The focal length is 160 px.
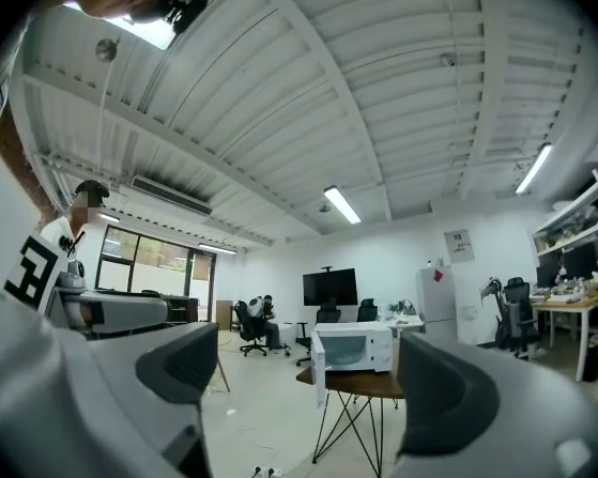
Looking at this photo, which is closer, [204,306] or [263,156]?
[263,156]

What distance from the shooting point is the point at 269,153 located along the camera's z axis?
2036 mm

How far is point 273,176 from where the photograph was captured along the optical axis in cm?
245.0

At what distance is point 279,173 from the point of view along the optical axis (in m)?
2.385

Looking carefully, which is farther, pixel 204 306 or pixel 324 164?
pixel 204 306

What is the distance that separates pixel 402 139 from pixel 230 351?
14.772 ft

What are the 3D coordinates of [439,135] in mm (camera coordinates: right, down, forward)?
(1764, -1340, 1435)

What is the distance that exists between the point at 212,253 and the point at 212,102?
183.82 inches

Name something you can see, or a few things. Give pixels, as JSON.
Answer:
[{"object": "microwave", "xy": [355, 345]}]

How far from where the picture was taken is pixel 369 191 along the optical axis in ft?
8.670

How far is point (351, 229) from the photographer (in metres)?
3.965

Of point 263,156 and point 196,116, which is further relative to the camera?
point 263,156

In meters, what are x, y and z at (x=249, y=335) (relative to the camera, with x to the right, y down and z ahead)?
(-1.052, 2.017, 3.049)

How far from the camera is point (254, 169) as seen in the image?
230.6cm

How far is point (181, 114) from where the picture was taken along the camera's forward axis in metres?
1.378

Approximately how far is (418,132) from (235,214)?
3598 millimetres

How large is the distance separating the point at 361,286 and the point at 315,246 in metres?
1.614

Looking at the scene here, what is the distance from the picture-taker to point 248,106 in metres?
1.407
